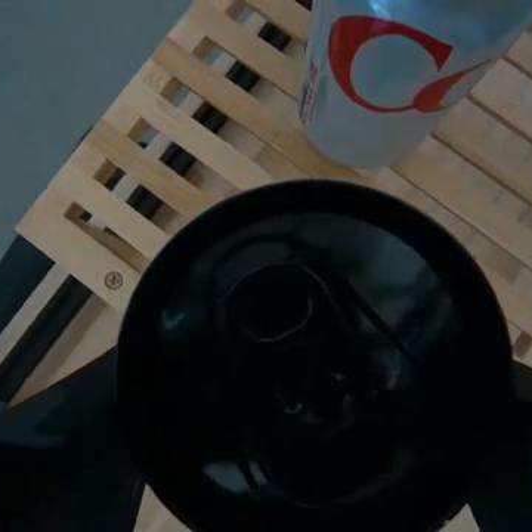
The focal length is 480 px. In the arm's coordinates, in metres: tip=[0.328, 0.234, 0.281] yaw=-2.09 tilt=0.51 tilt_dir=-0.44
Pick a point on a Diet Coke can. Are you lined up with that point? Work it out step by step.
Diet Coke can: pixel (399, 52)
Going straight down, the gripper lands at: (307, 353)
Gap right in the image ≈ 0.028 m
Gap up in the image ≈ 0.083 m
Image right, in the arm's axes = (cos(yaw), sin(yaw)) = (cos(-2.09), sin(-2.09)) = (-0.496, -0.868)
Image up, in the arm's axes = (-sin(yaw), cos(yaw)) = (0.868, -0.496)
Move = gap right × image right + gap up × image up = 0.028 × (-0.496, -0.868) + 0.083 × (0.868, -0.496) = (0.058, -0.065) m
Target = tip + move = (0.328, 0.234) + (0.058, -0.065) = (0.386, 0.169) m
Length of the move = √(0.058² + (-0.065)²) = 0.087 m
Lined up (within 0.02 m)? 0.087 ≥ 0.02, so no
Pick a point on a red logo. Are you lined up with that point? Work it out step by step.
Red logo: pixel (356, 30)
Going straight down, the gripper lands at: (307, 353)
Gap right in the image ≈ 0.016 m
Gap up in the image ≈ 0.090 m
Image right, in the arm's axes = (cos(yaw), sin(yaw)) = (cos(-2.09), sin(-2.09)) = (-0.496, -0.868)
Image up, in the arm's axes = (-sin(yaw), cos(yaw)) = (0.868, -0.496)
Move = gap right × image right + gap up × image up = 0.016 × (-0.496, -0.868) + 0.090 × (0.868, -0.496) = (0.070, -0.059) m
Target = tip + move = (0.328, 0.234) + (0.070, -0.059) = (0.398, 0.175) m
Length of the move = √(0.070² + (-0.059)²) = 0.092 m
Lined up (within 0.02 m)? 0.092 ≥ 0.02, so no
